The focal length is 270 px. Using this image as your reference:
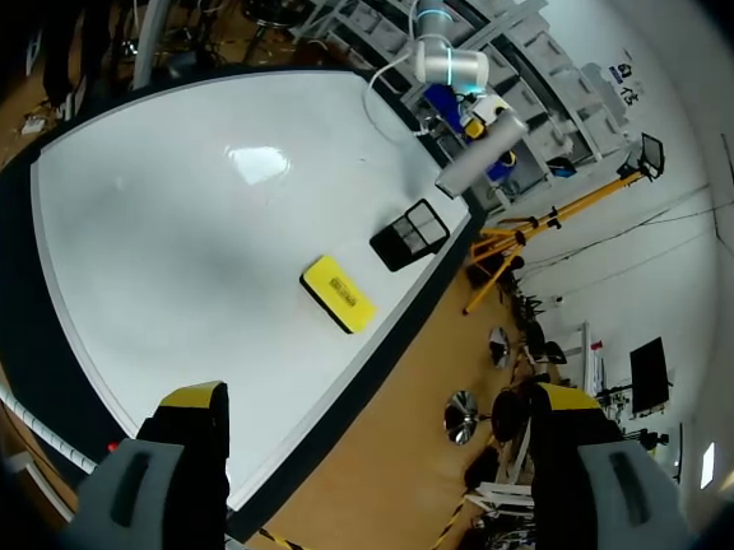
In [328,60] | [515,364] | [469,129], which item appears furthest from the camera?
[515,364]

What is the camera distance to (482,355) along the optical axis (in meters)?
1.87

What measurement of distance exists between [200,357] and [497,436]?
59.51 inches

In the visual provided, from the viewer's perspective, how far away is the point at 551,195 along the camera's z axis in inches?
73.36

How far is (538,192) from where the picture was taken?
1.76 m

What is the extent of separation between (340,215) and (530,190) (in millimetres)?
2102

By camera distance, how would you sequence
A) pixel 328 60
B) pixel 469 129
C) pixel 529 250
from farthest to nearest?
pixel 529 250, pixel 328 60, pixel 469 129

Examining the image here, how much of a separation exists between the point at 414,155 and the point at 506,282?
2.20 m

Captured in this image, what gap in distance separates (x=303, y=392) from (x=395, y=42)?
237.2 centimetres

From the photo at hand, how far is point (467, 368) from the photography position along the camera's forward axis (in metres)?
1.72

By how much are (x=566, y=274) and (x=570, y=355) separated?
2.731 ft

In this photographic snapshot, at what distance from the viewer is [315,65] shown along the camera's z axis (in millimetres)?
567

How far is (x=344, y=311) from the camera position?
0.36 metres

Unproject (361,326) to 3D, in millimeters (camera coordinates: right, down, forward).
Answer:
(-8, 71, 364)

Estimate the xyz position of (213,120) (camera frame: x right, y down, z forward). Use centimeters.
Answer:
(-26.5, -26.0, 34.6)

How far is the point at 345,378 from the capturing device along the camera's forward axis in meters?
0.35

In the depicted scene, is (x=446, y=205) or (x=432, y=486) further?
(x=432, y=486)

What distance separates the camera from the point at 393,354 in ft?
1.35

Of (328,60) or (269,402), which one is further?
(328,60)

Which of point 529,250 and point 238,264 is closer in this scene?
point 238,264

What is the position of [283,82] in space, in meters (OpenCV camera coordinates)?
(-0.196, -0.436, 0.474)

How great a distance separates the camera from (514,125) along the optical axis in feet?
1.00

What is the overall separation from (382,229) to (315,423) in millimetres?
338
